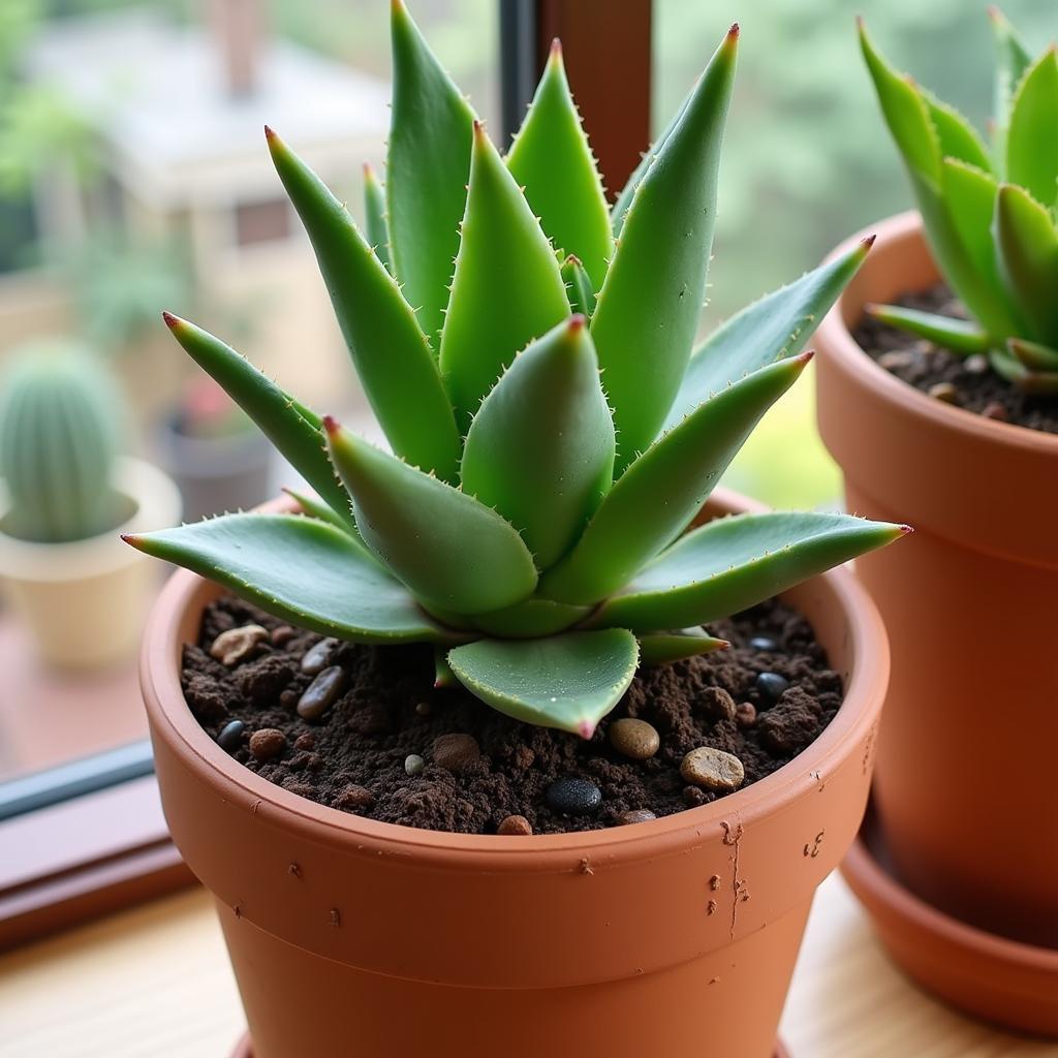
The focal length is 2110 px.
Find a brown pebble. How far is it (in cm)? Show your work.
Pixel: (713, 769)
Opposite edges: (680, 764), (745, 777)
Size in the image = sqrt((745 - 680)^2 + (777 - 764)^2) = 66 px
Real size ≈ 1.4 cm
Depth = focal length * real size / size in the image = 2110 * 1.4 / 66 = 44.8 cm
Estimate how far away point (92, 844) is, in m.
0.630
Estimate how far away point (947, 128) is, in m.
0.591
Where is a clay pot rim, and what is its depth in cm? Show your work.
Pixel: (547, 843)
Opposite edges: (182, 753), (870, 727)
Size in the image = sqrt((870 - 182)^2 + (753 - 727)^2) = 688 px
Real size ≈ 14.5 cm
Depth = focal length * real size / size in the image = 2110 * 14.5 / 688 = 44.5 cm
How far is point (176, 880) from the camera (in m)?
0.639
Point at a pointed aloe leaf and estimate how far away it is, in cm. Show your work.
Pixel: (661, 267)
Opposite edges: (617, 470), (732, 32)
Size in the image = sqrt((732 - 617)^2 + (470 - 32)^2) = 453 px
Real size ≈ 9.6 cm
Depth = focal length * real size / size in the image = 2110 * 9.6 / 453 = 44.7 cm
